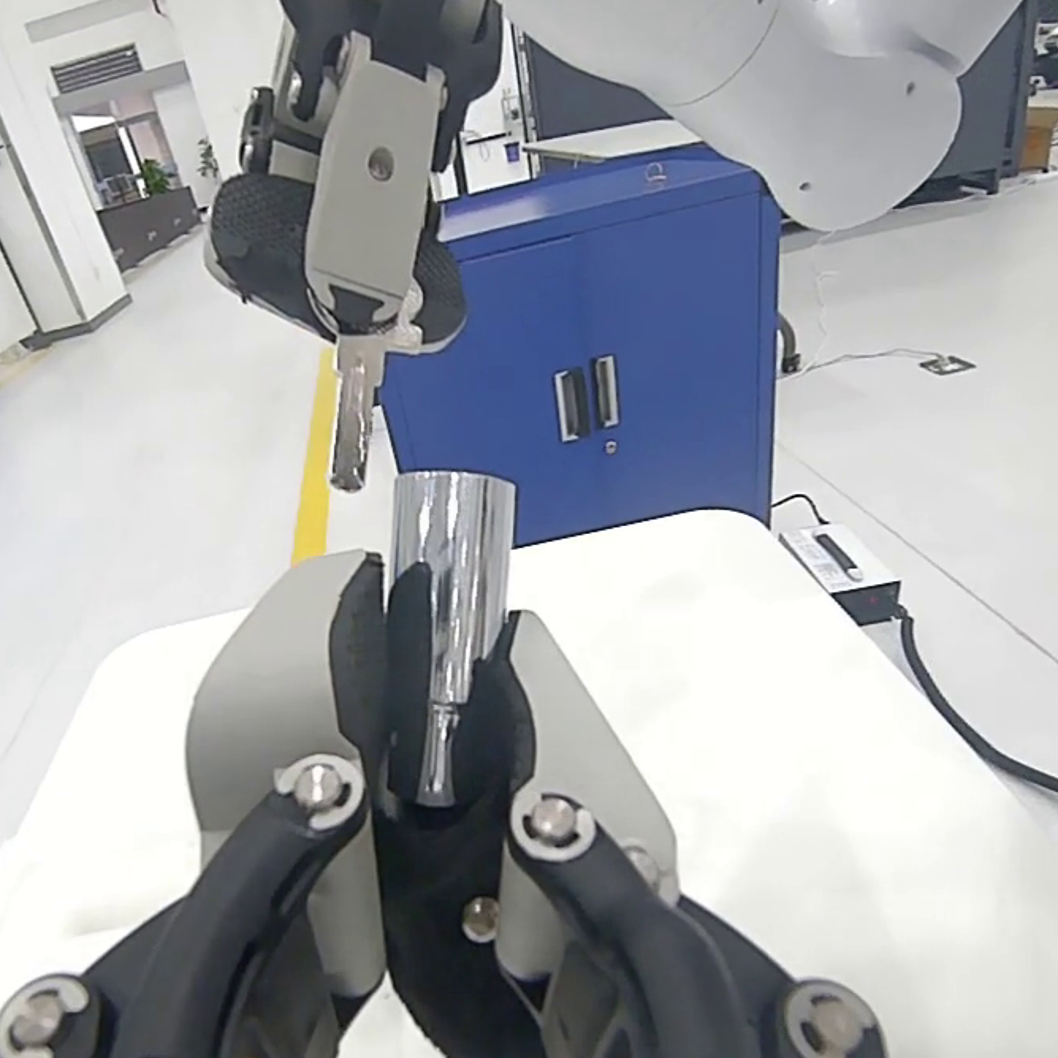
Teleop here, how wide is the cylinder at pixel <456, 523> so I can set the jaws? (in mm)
Approx. 16 millimeters
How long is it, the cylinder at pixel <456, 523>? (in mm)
Approx. 50 millimeters
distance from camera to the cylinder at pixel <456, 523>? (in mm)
Approx. 117 millimeters
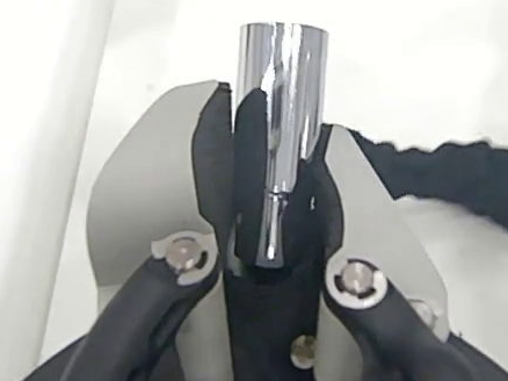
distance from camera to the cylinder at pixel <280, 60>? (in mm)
Approx. 112 millimeters
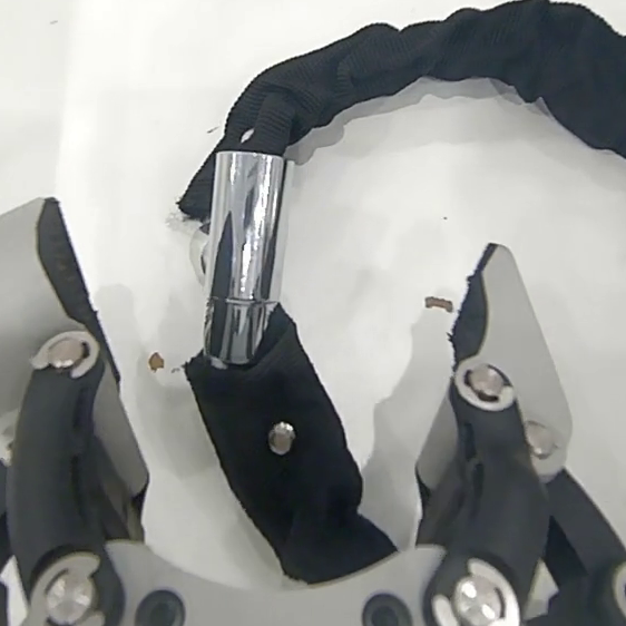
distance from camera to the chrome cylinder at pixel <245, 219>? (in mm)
Approx. 122 millimeters
